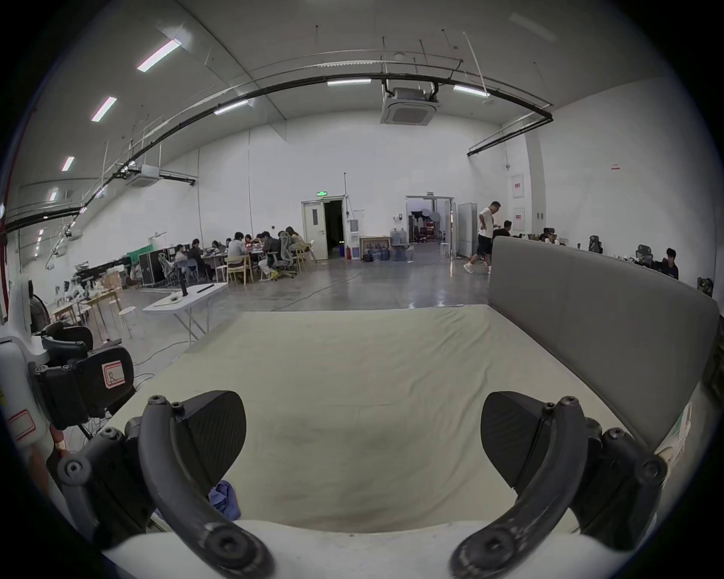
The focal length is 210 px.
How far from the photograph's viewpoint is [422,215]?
7553 mm

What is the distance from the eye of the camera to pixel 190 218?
6728 millimetres

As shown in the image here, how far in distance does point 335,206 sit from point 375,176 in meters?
1.734

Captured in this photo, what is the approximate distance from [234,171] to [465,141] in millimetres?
8613

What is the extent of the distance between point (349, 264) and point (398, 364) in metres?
5.525

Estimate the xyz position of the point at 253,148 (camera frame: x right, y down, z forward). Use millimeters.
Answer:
(-3959, -5174, 6107)

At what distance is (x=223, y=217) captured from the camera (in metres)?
6.798

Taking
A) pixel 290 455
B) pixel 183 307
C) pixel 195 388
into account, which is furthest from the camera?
pixel 183 307

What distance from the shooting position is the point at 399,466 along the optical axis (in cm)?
42.6

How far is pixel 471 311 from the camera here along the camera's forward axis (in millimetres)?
1328

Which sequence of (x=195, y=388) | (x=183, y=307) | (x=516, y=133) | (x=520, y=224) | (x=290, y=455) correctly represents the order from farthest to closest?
(x=520, y=224) → (x=516, y=133) → (x=183, y=307) → (x=195, y=388) → (x=290, y=455)

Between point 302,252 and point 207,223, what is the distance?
15.905ft

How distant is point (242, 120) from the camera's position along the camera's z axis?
5135 millimetres

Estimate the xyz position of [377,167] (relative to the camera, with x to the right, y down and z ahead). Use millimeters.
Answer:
(512, -4073, 6424)

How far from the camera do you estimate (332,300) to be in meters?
3.346

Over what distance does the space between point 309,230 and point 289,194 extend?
57.77 inches

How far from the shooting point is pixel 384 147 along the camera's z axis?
620.4 cm

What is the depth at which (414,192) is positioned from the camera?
261.18 inches

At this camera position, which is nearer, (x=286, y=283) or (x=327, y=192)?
(x=286, y=283)

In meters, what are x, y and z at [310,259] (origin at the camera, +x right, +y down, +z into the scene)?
(-1.750, -1.022, 7.061)

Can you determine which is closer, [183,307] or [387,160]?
[183,307]

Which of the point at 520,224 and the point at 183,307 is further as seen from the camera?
the point at 520,224

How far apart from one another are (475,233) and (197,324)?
724.9cm
